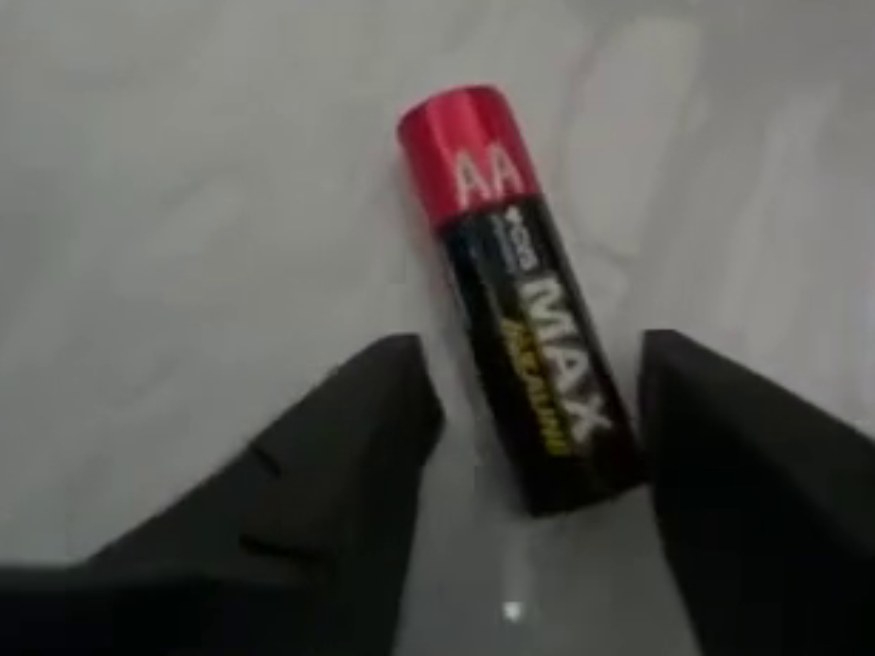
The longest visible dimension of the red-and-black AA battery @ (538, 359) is 4.8 centimetres.
